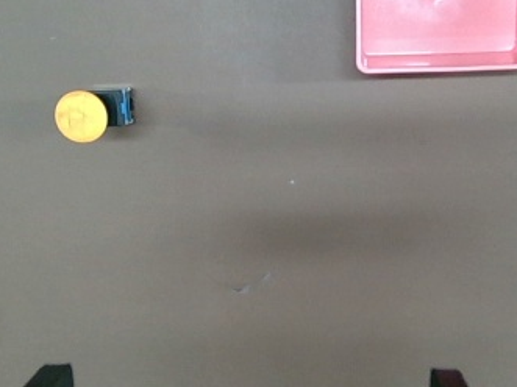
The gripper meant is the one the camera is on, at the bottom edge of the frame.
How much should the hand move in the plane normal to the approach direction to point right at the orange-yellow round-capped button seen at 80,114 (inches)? left by 5.8 / up by 2.5
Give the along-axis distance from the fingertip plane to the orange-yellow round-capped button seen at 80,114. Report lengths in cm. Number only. 29.2
